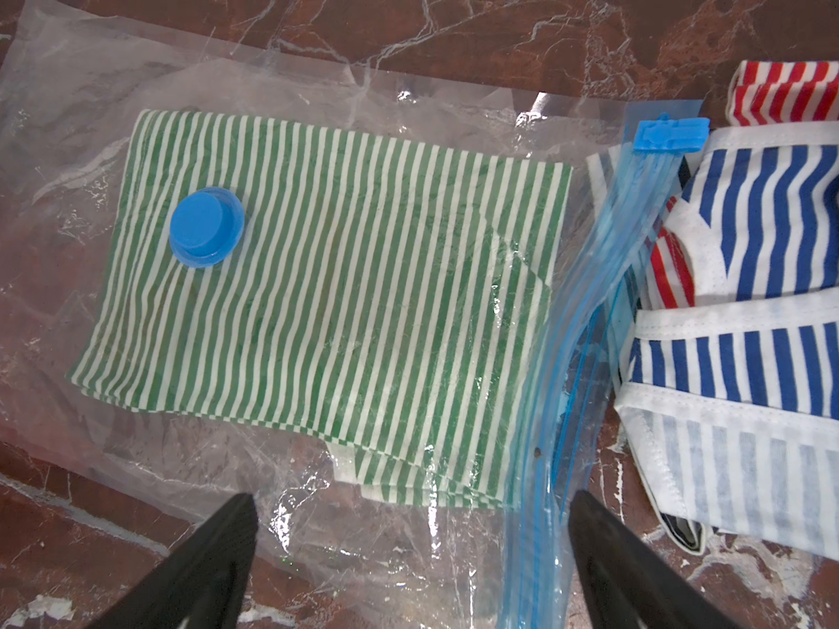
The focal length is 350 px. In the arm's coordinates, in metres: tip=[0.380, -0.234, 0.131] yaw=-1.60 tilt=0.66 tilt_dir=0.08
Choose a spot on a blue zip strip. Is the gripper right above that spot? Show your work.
Blue zip strip: pixel (558, 373)
Going straight down, the gripper lands at: (424, 441)
Gap right in the picture ≈ 0.076 m
Gap up in the picture ≈ 0.036 m
Picture right, in the arm's axes = (cos(yaw), sin(yaw)) = (cos(-1.60), sin(-1.60)) = (-0.029, -1.000)
Picture up, in the arm's axes = (-sin(yaw), cos(yaw)) = (1.000, -0.029)
Move = gap right · picture right + gap up · picture up = 0.076 · (-0.029, -1.000) + 0.036 · (1.000, -0.029) = (0.034, -0.077) m
Target = tip + move = (0.380, -0.234) + (0.034, -0.077) = (0.414, -0.311) m
Distance to move = √(0.034² + (-0.077)²) = 0.084 m
Lined up (within 0.02 m)? 0.084 ≥ 0.02, so no
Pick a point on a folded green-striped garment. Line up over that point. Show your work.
Folded green-striped garment: pixel (332, 299)
Going straight down, the gripper lands at: (424, 441)
Gap right in the picture ≈ -0.059 m
Gap up in the picture ≈ 0.082 m
Picture right, in the arm's axes = (cos(yaw), sin(yaw)) = (cos(-1.60), sin(-1.60)) = (-0.029, -1.000)
Picture up, in the arm's axes = (-sin(yaw), cos(yaw)) = (1.000, -0.029)
Move = gap right · picture right + gap up · picture up = -0.059 · (-0.029, -1.000) + 0.082 · (1.000, -0.029) = (0.084, 0.057) m
Target = tip + move = (0.380, -0.234) + (0.084, 0.057) = (0.464, -0.177) m
Distance to move = √(0.084² + 0.057²) = 0.102 m
Lined up to begin with (within 0.02 m)? 0.102 ≥ 0.02, so no
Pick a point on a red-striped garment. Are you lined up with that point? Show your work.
Red-striped garment: pixel (823, 88)
Going straight down, the gripper lands at: (424, 441)
Gap right in the picture ≈ 0.203 m
Gap up in the picture ≈ 0.168 m
Picture right, in the arm's axes = (cos(yaw), sin(yaw)) = (cos(-1.60), sin(-1.60)) = (-0.029, -1.000)
Picture up, in the arm's axes = (-sin(yaw), cos(yaw)) = (1.000, -0.029)
Move = gap right · picture right + gap up · picture up = 0.203 · (-0.029, -1.000) + 0.168 · (1.000, -0.029) = (0.162, -0.208) m
Target = tip + move = (0.380, -0.234) + (0.162, -0.208) = (0.542, -0.442) m
Distance to move = √(0.162² + (-0.208)²) = 0.264 m
Lined up (within 0.02 m)? 0.264 ≥ 0.02, so no
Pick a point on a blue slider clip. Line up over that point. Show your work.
Blue slider clip: pixel (670, 133)
Going straight down, the gripper lands at: (424, 441)
Gap right in the picture ≈ 0.128 m
Gap up in the picture ≈ 0.148 m
Picture right, in the arm's axes = (cos(yaw), sin(yaw)) = (cos(-1.60), sin(-1.60)) = (-0.029, -1.000)
Picture up, in the arm's axes = (-sin(yaw), cos(yaw)) = (1.000, -0.029)
Move = gap right · picture right + gap up · picture up = 0.128 · (-0.029, -1.000) + 0.148 · (1.000, -0.029) = (0.144, -0.132) m
Target = tip + move = (0.380, -0.234) + (0.144, -0.132) = (0.524, -0.366) m
Distance to move = √(0.144² + (-0.132)²) = 0.195 m
Lined up to begin with (within 0.02 m)? 0.195 ≥ 0.02, so no
